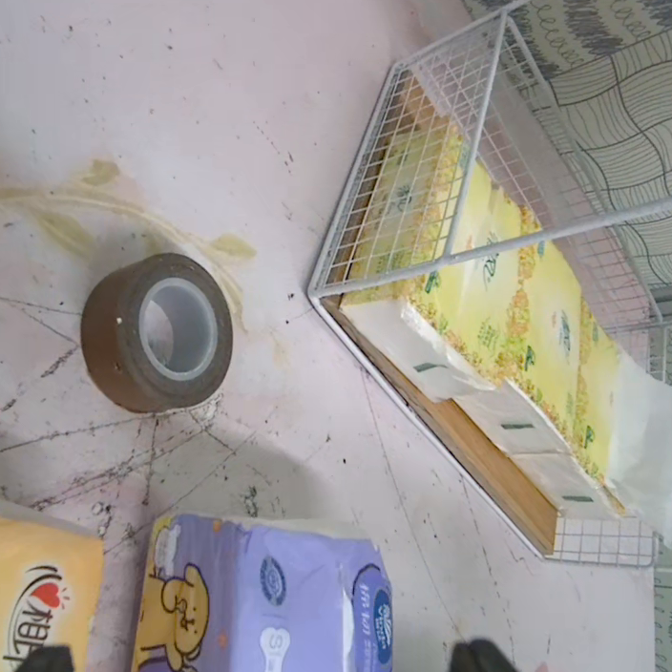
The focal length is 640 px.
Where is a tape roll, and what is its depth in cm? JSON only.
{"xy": [156, 309], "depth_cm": 24.4}
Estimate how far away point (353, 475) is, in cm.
35.1
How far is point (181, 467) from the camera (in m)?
0.272
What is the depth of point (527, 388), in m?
0.372
